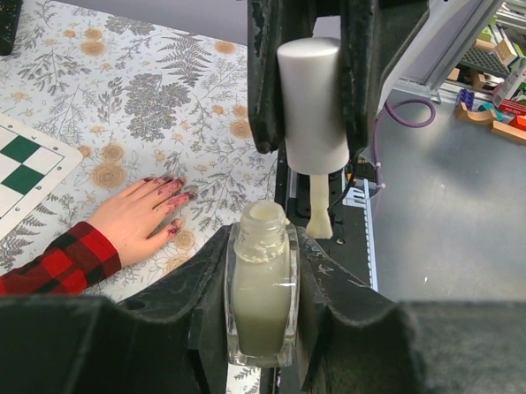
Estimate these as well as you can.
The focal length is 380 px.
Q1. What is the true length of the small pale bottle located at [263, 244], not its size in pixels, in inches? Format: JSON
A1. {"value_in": 1.9}

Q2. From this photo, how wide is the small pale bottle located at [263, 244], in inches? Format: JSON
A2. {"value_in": 0.8}

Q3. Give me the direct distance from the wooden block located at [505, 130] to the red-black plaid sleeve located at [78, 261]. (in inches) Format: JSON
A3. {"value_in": 31.6}

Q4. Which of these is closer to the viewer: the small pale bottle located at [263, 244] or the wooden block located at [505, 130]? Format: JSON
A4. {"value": "small pale bottle"}

